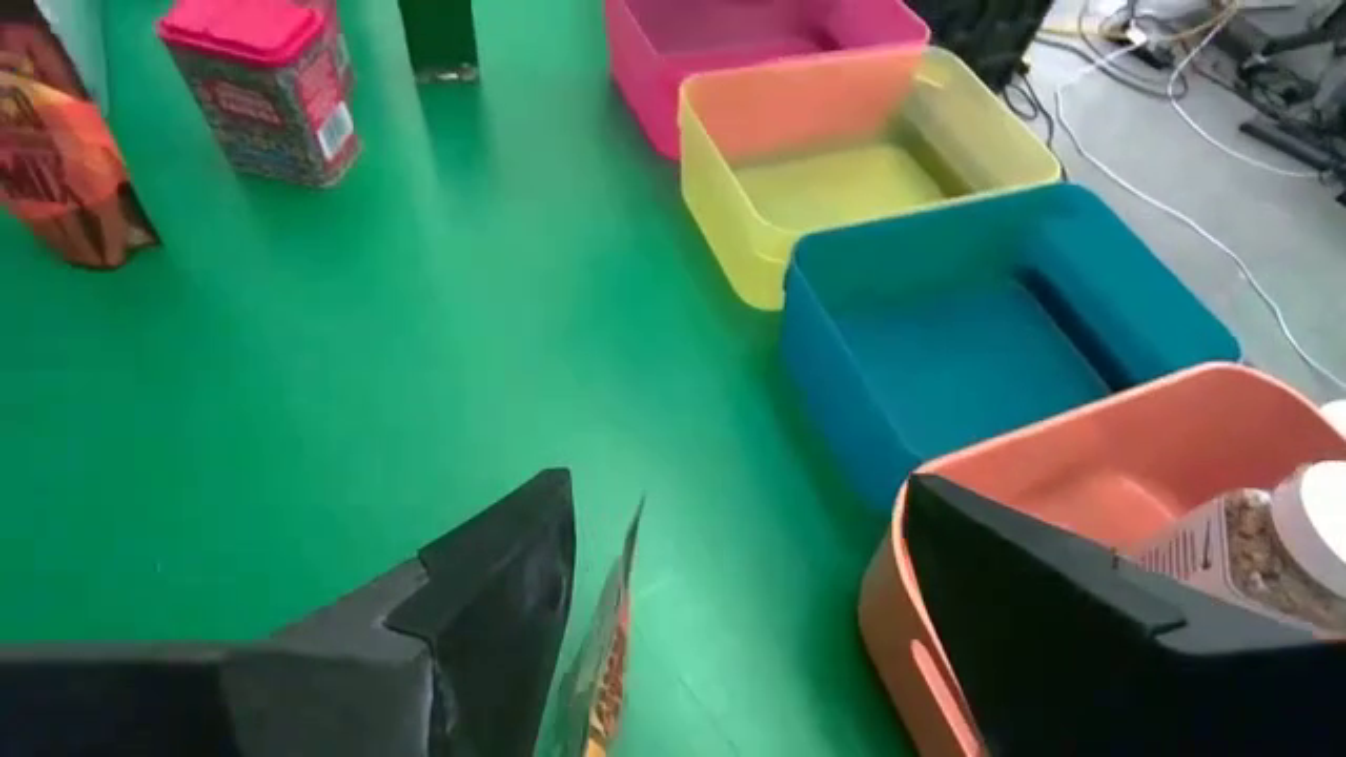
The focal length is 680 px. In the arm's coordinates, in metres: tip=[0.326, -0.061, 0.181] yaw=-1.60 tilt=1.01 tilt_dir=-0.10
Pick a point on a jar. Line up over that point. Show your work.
Jar: at (1254, 547)
Going straight down, the gripper lands at: (662, 722)
Error right in the image ~ 0.194 m
Error up in the image ~ 0.041 m
Image right, in the arm's axes = (cos(yaw), sin(yaw)) = (cos(-1.60), sin(-1.60)) = (-0.029, -1.000)
Image up, in the arm's axes = (-sin(yaw), cos(yaw)) = (1.000, -0.029)
Move = error right * image right + error up * image up = 0.194 * (-0.029, -1.000) + 0.041 * (1.000, -0.029) = (0.035, -0.195) m
Goal = tip + move = (0.326, -0.061) + (0.035, -0.195) = (0.361, -0.256) m
Distance to move = sqrt(0.035**2 + (-0.195)**2) = 0.198 m
Lined up before the move (within 0.02 m)? 0.198 >= 0.02, so no
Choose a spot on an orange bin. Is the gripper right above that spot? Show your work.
Orange bin: at (1208, 432)
Going straight down, the gripper lands at: (662, 722)
Error right in the image ~ 0.240 m
Error up in the image ~ 0.112 m
Image right, in the arm's axes = (cos(yaw), sin(yaw)) = (cos(-1.60), sin(-1.60)) = (-0.029, -1.000)
Image up, in the arm's axes = (-sin(yaw), cos(yaw)) = (1.000, -0.029)
Move = error right * image right + error up * image up = 0.240 * (-0.029, -1.000) + 0.112 * (1.000, -0.029) = (0.105, -0.243) m
Goal = tip + move = (0.326, -0.061) + (0.105, -0.243) = (0.431, -0.304) m
Distance to move = sqrt(0.105**2 + (-0.243)**2) = 0.265 m
Lined up (within 0.02 m)? 0.265 >= 0.02, so no
